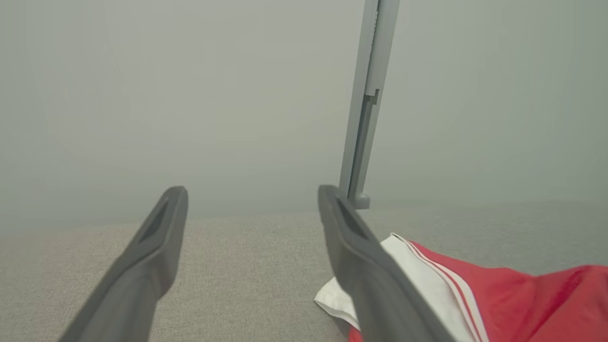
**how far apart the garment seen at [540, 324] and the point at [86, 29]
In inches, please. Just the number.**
28.7

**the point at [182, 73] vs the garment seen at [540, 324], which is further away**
point at [182, 73]

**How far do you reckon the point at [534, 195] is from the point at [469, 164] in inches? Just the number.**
10.8

